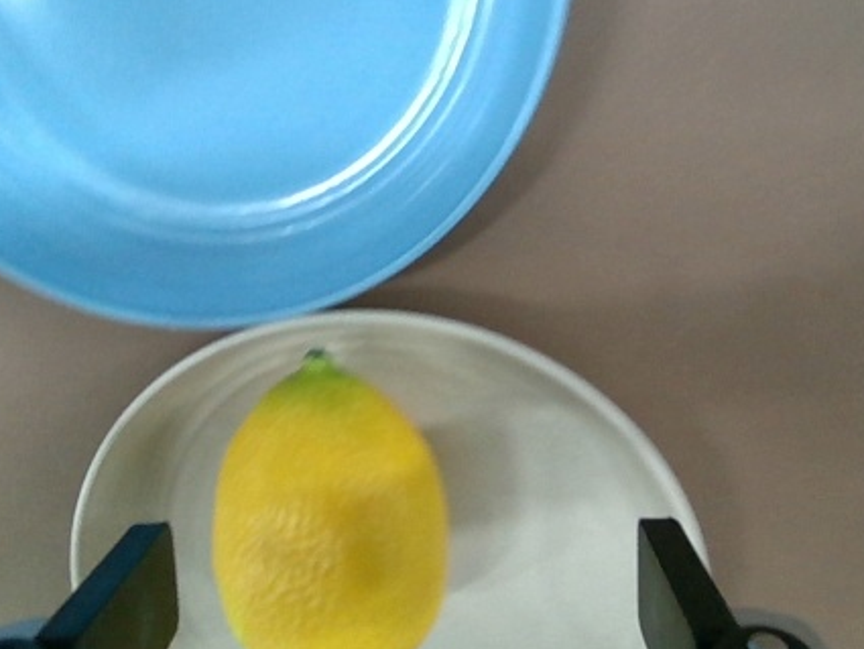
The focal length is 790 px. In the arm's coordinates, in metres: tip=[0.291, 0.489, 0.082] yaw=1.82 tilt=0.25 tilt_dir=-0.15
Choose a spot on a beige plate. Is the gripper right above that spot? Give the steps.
Beige plate: pixel (570, 444)
Where the gripper would land: (442, 374)
Offset right in the image ≈ 0.037 m
Offset up in the image ≈ -0.023 m
Image right, in the arm's axes = (cos(yaw), sin(yaw)) = (cos(1.82), sin(1.82)) = (-0.247, 0.969)
Image up, in the arm's axes = (-sin(yaw), cos(yaw)) = (-0.969, -0.247)
Move = offset right · image right + offset up · image up = 0.037 · (-0.247, 0.969) + (-0.023) · (-0.969, -0.247) = (0.013, 0.042) m
New position = tip + move = (0.291, 0.489) + (0.013, 0.042) = (0.304, 0.531) m
Length of the move = √(0.013² + 0.042²) = 0.044 m
Lined up (within 0.02 m)? 0.044 ≥ 0.02, so no
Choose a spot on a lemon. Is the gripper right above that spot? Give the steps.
Lemon: pixel (330, 525)
Where the gripper would land: (442, 374)
Offset right in the image ≈ -0.024 m
Offset up in the image ≈ -0.023 m
Image right, in the arm's axes = (cos(yaw), sin(yaw)) = (cos(1.82), sin(1.82)) = (-0.247, 0.969)
Image up, in the arm's axes = (-sin(yaw), cos(yaw)) = (-0.969, -0.247)
Move = offset right · image right + offset up · image up = -0.024 · (-0.247, 0.969) + (-0.023) · (-0.969, -0.247) = (0.028, -0.018) m
New position = tip + move = (0.291, 0.489) + (0.028, -0.018) = (0.319, 0.471) m
Length of the move = √(0.028² + (-0.018)²) = 0.033 m
Lined up (within 0.02 m)? 0.033 ≥ 0.02, so no
